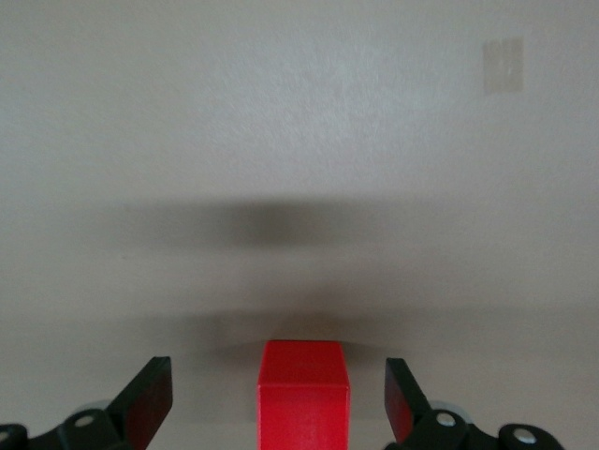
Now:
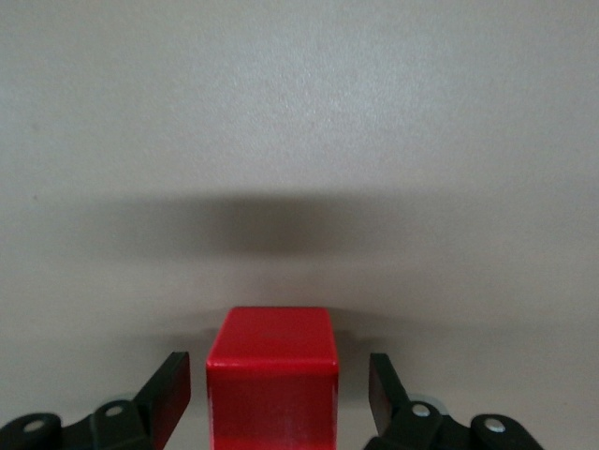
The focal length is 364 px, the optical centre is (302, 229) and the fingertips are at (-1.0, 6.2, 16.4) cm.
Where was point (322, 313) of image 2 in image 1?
[336, 346]
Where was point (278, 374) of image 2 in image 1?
[306, 395]
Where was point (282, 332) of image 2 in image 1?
[306, 362]
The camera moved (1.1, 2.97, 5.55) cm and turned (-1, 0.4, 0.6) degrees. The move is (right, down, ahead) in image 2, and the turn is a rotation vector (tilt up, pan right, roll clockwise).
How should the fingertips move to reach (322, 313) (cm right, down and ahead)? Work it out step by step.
Same point in image 1: (336, 346)
Lens distortion: small
Without the rotation = (336, 346) rotated by (1, -0.4, -0.6) degrees = (334, 339)
Shift in y = 339 - 313 = 26 px
Pixels from centre = 339 - 229 = 110 px
Depth = (focal length × move down - pixels from centre × move ahead) / shift = (364 × 2.97 - 110 × 5.55) / 26 = (1081.08 - 610.5) / 26 = 470.58 / 26 = 18.1 cm
Right of the camera = (x - centre x) × depth / focal length = (322 - 302) × 18.1 / 364 = 1.0 cm
Down from the camera = (y - centre y) × depth / focal length = (313 - 229) × 18.1 / 364 = 4.2 cm
Offset = (right, down, depth) - fingertips = (1.0, 4.2, 18.1) - (-1.0, 6.2, 16.4) = (2.0, -2.0, 1.7) cm
Would the fingertips close on that exact spot? no
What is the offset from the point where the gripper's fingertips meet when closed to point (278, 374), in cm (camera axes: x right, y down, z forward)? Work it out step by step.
Same point in image 1: (306, 395)
Lens distortion: small
Without the rotation = (306, 395) rotated by (1, -0.4, -0.6) degrees = (305, 387)
Shift in x = 305 - 278 = 27 px
Pixels from centre = 305 - 302 = 3 px
Depth = (focal length × move right - pixels from centre × move ahead) / shift = (364 × 1.1 - 3 × 5.55) / 27 = (400.4 - 16.65) / 27 = 383.75 / 27 = 14.2 cm
Right of the camera = (x - centre x) × depth / focal length = (278 - 302) × 14.2 / 364 = -0.9 cm
Down from the camera = (y - centre y) × depth / focal length = (374 - 229) × 14.2 / 364 = 5.7 cm
Offset = (right, down, depth) - fingertips = (-0.9, 5.7, 14.2) - (-1.0, 6.2, 16.4) = (0.1, -0.5, -2.2) cm
Would the fingertips close on that exact spot? yes
